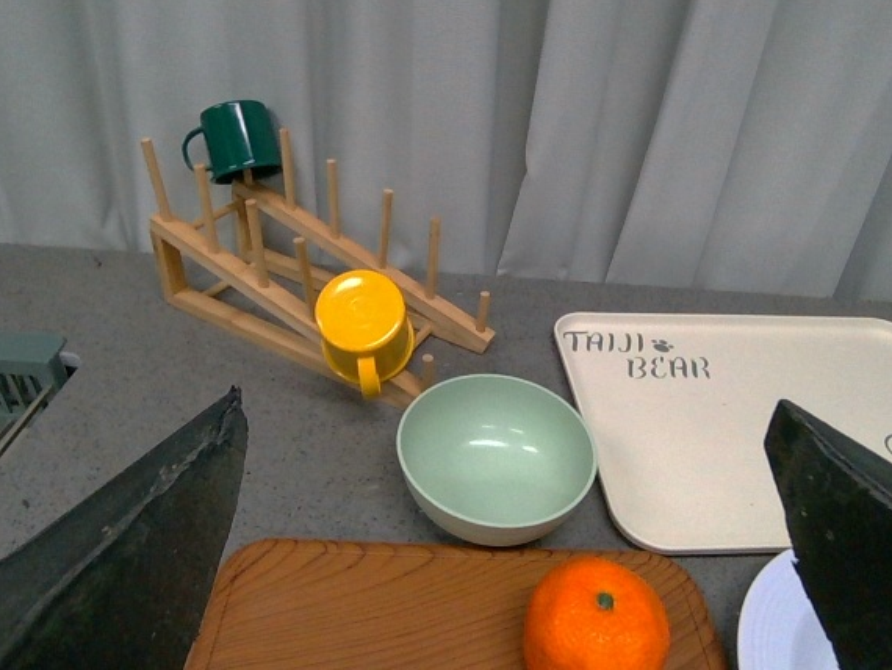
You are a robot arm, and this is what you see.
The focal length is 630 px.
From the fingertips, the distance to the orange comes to 251 mm.
